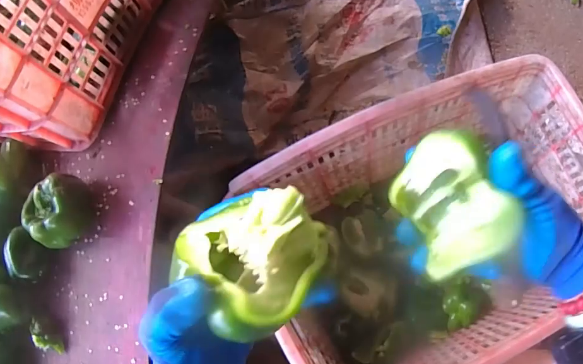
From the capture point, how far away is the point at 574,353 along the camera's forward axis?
8.29 inches

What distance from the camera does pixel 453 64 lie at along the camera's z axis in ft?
2.54

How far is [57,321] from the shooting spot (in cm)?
43.9

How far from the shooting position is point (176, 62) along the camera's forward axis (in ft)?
1.62

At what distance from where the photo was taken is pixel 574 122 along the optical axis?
0.46 meters

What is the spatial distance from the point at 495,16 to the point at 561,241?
81.2 centimetres

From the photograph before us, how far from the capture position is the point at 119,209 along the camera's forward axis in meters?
0.46

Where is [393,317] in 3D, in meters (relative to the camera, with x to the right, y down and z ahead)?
(0.174, 0.234, 0.629)

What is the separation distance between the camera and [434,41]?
2.652 ft

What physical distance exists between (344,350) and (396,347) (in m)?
0.09

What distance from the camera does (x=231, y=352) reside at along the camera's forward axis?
10.57 inches

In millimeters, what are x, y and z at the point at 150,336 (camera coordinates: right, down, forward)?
(-95, 89, 224)

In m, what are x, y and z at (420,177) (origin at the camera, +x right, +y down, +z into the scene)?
(0.088, -0.005, 0.259)

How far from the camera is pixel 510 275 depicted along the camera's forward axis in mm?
257
